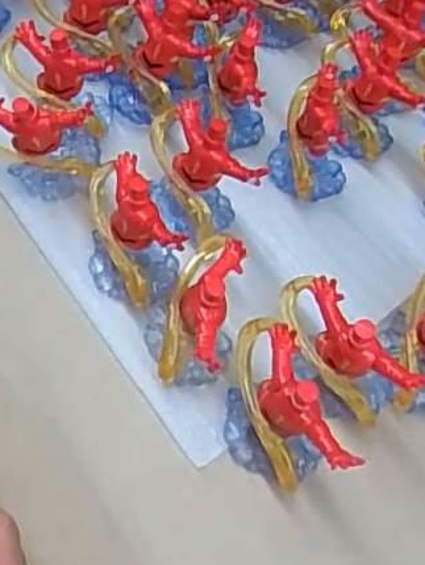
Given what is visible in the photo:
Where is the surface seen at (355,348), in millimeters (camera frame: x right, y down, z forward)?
(48, 21, 258)

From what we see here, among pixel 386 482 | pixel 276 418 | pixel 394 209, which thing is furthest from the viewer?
pixel 394 209

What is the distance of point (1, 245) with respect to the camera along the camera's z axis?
30.4 cm

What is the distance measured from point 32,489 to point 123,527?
35 mm

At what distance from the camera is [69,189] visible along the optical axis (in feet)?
1.025

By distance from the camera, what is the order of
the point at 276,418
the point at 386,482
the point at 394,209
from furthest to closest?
the point at 394,209 > the point at 386,482 > the point at 276,418

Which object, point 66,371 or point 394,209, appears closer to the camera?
point 66,371

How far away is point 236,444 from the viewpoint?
279 mm

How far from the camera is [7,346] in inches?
11.52

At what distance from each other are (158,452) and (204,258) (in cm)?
7.1

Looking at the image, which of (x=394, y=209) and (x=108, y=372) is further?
(x=394, y=209)

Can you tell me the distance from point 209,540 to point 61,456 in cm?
5.9

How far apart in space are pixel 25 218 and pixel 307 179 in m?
0.119

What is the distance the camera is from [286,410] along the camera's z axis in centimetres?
25.2

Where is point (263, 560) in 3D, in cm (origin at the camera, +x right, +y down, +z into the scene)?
(1.7, 9.2, 26.9)

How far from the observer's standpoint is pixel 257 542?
27.1cm

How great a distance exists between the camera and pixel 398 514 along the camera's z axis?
0.281 meters

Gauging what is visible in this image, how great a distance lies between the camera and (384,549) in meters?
0.275

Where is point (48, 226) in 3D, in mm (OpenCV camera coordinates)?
(-68, -23, 309)

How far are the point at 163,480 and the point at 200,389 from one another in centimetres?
3.4

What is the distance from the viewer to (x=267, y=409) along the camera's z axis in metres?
0.258

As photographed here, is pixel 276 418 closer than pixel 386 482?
Yes

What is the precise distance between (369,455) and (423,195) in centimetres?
11.8
